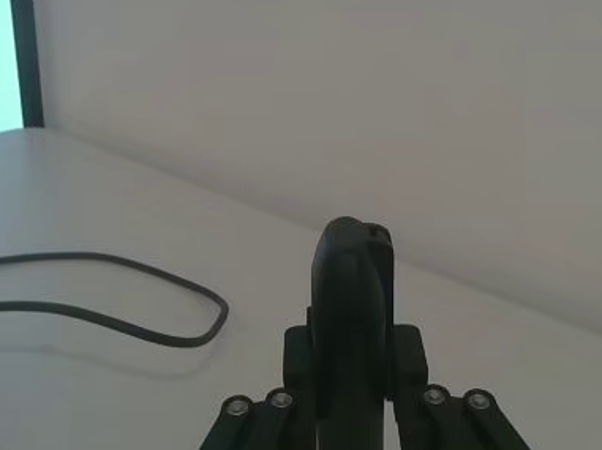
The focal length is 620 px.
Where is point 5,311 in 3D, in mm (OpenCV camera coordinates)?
(-199, 59, 427)

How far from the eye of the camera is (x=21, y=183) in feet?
1.959

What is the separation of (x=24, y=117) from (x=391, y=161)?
537mm

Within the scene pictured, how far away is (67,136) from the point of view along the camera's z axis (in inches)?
28.32

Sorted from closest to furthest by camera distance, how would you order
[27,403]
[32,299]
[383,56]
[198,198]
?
[27,403], [32,299], [383,56], [198,198]

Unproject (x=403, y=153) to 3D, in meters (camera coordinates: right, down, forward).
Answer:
(0.089, -0.062, 0.535)

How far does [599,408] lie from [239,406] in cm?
31.7

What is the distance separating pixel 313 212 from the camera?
612mm

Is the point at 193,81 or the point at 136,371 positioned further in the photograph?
the point at 193,81

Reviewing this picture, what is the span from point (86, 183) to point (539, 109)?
16.39 inches

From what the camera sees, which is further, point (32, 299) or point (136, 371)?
point (32, 299)

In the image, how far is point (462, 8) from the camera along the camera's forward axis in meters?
0.460

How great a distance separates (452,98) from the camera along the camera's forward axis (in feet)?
1.606

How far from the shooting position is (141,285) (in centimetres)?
46.5

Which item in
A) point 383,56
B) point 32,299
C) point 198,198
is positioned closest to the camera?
point 32,299

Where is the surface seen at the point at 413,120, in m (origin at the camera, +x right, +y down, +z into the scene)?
(0.094, -0.088, 0.518)

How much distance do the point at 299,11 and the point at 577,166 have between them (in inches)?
10.63

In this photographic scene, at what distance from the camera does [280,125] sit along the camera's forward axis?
60.3 centimetres

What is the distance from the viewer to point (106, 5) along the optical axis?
69.0 centimetres

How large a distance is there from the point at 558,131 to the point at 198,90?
14.46 inches

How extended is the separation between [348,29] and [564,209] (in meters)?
0.231

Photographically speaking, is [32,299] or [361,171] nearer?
[32,299]

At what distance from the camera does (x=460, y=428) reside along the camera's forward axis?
14.4 centimetres
